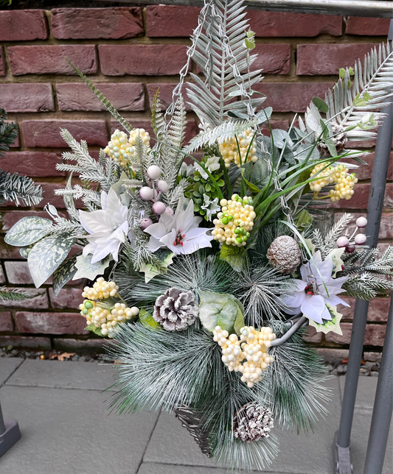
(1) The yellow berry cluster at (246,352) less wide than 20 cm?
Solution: yep
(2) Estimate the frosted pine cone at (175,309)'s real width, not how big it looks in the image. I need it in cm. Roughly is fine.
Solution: 6 cm
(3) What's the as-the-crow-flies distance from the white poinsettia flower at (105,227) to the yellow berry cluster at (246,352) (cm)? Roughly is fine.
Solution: 28 cm
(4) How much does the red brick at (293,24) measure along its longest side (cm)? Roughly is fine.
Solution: 23 cm
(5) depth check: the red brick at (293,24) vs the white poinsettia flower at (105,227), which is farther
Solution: the red brick
